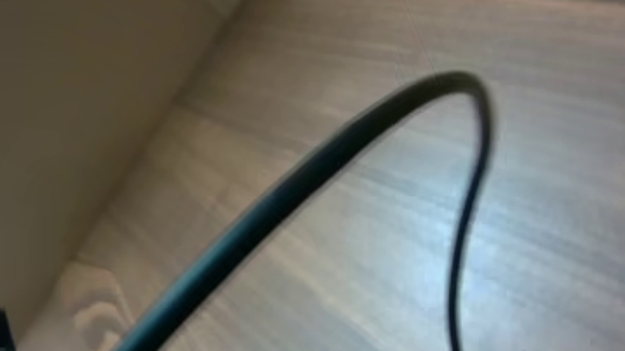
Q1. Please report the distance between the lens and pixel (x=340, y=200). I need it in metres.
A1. Roughly 0.624 metres.

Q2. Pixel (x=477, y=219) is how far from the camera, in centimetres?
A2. Roughly 51.7 centimetres.

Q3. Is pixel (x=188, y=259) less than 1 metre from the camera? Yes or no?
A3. Yes.

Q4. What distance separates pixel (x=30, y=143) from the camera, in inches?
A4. Roughly 32.2 inches.

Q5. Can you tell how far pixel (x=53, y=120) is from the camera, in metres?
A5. Roughly 0.829 metres.

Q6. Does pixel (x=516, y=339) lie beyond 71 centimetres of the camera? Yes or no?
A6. No.

